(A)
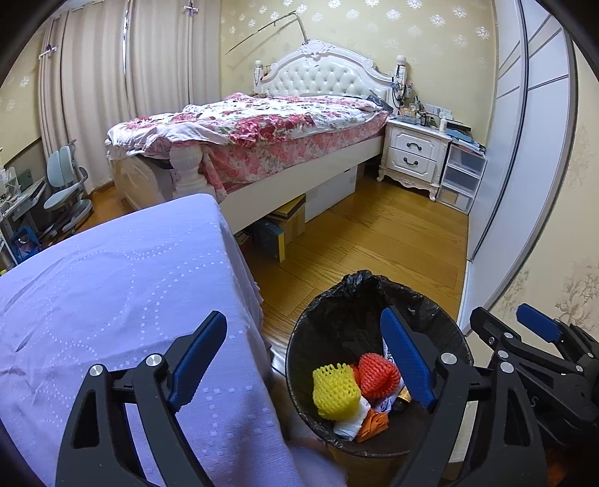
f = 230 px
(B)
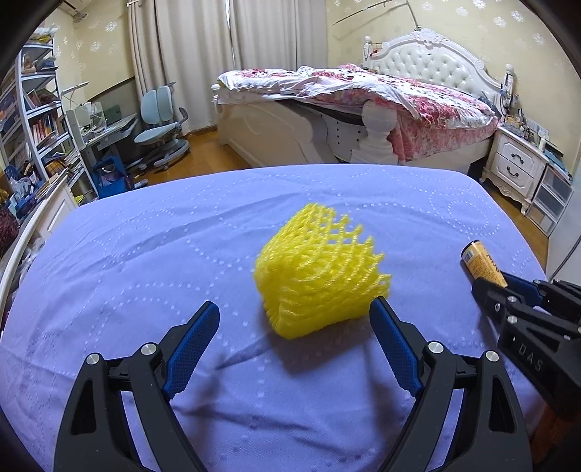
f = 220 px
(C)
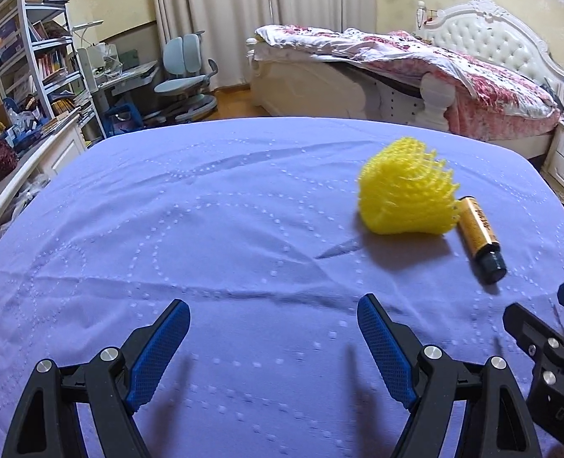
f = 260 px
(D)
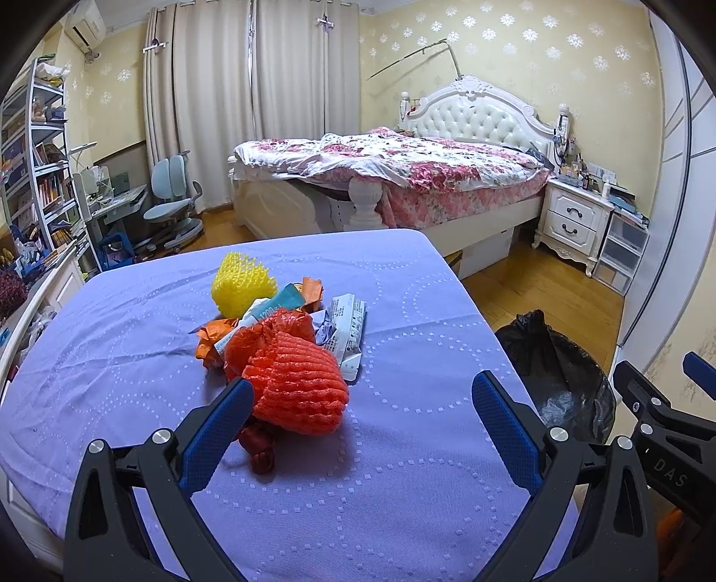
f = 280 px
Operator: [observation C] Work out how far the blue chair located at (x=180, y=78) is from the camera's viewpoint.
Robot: 194.8 cm from the camera.
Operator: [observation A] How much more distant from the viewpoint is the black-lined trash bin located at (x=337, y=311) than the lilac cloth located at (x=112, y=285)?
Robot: Around 16.6 cm, I think.
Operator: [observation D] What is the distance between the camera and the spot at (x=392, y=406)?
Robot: Depth: 20.3 cm.
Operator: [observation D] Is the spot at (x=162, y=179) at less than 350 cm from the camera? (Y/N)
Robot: Y
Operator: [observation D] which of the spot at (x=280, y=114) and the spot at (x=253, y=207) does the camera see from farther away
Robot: The spot at (x=280, y=114) is further away.
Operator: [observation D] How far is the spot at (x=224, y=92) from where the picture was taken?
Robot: Depth: 188.0 cm.
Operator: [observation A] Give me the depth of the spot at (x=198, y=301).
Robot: 17.5 cm, roughly.
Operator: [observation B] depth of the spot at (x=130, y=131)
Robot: It's about 132.1 cm away.
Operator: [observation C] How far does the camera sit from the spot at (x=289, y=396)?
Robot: The camera is 10.4 cm from the spot at (x=289, y=396).
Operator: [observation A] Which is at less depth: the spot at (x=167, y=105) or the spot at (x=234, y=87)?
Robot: The spot at (x=167, y=105).
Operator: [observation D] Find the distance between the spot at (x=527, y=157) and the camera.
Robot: 135.7 cm from the camera.
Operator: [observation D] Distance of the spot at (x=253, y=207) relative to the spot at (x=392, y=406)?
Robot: About 187.6 cm.
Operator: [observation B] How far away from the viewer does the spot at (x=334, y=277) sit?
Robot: 10.1 cm.
